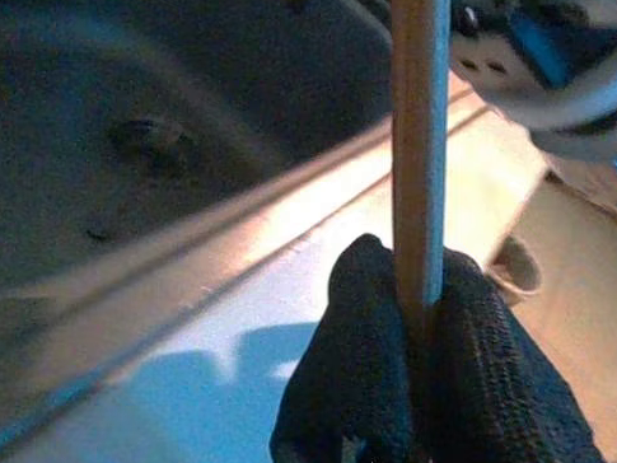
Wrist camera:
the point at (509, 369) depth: 6.2 cm
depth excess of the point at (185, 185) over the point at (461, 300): 40.0 cm
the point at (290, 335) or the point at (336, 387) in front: the point at (336, 387)
